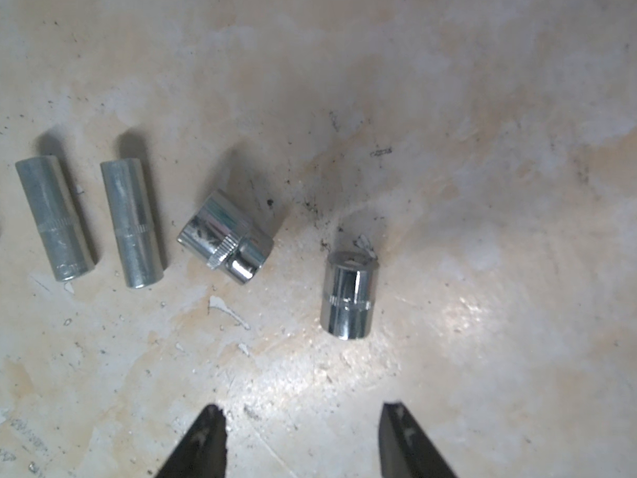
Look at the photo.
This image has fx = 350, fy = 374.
To bring the fingertips to the knurled chrome socket at pixel 223,236, the gripper must move 2 centimeters left, 3 centimeters up and 5 centimeters forward.
